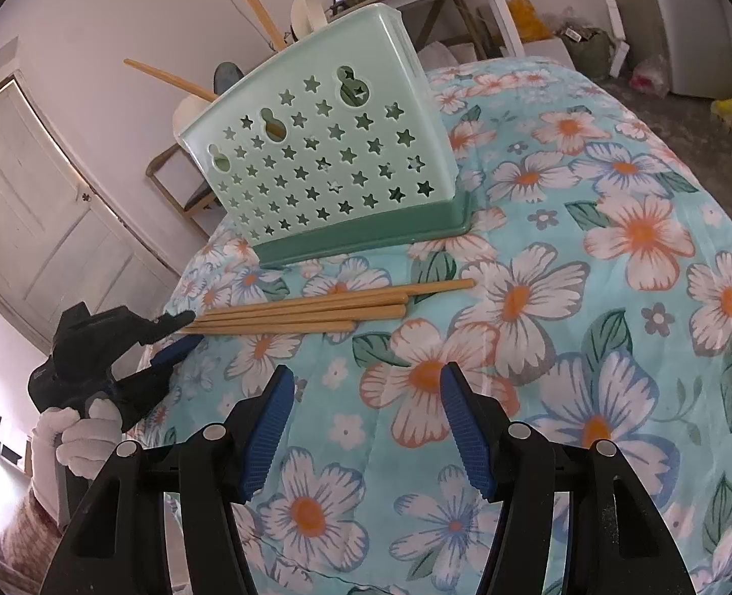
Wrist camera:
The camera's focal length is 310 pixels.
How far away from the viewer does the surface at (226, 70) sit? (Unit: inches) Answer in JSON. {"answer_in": 7.3}
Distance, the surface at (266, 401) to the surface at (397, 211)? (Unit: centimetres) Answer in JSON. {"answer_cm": 13.9}
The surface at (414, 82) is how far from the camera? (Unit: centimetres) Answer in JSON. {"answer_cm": 13.2}
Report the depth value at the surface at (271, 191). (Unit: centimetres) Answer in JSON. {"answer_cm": 20.6}
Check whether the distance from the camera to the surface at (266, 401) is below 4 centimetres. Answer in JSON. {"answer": false}
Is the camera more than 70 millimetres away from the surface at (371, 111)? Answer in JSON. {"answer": true}
